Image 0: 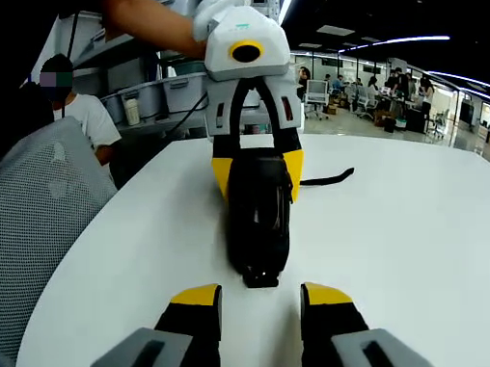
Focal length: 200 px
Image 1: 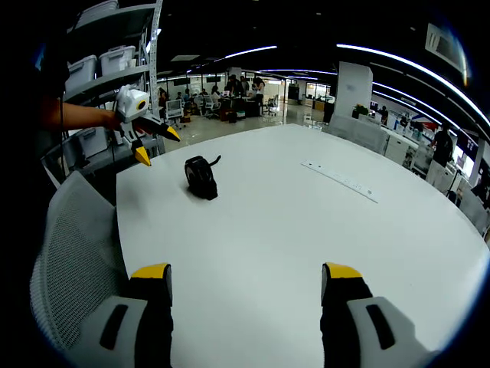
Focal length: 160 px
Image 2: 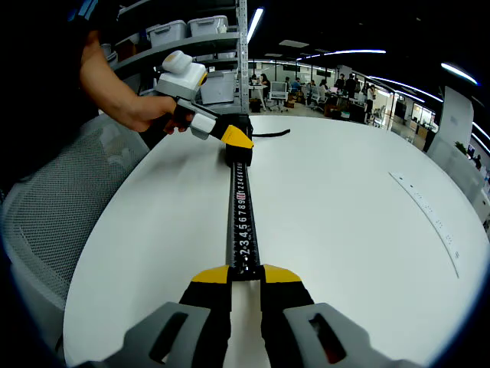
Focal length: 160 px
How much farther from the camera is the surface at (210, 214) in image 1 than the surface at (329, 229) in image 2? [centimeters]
16.8 centimetres.
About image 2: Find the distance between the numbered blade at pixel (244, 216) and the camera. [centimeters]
16.4 centimetres.
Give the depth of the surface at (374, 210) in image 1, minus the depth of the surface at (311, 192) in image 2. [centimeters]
11.6 centimetres.
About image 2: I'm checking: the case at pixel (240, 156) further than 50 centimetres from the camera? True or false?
False.
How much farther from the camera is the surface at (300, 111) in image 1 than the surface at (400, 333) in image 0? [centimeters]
490.8 centimetres.
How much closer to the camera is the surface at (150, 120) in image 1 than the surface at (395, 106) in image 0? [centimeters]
302.2 centimetres.
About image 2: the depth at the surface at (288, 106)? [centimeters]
426.6 centimetres.
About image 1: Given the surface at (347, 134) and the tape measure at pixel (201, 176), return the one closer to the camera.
The tape measure at pixel (201, 176).
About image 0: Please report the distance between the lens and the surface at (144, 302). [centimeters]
13.0 centimetres.
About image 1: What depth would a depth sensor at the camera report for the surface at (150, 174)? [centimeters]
48.3 centimetres.
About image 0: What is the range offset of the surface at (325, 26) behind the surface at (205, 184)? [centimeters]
334.3 centimetres.
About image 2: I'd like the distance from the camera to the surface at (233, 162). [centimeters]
26.5 centimetres.
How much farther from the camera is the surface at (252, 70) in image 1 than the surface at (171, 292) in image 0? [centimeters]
509.8 centimetres.
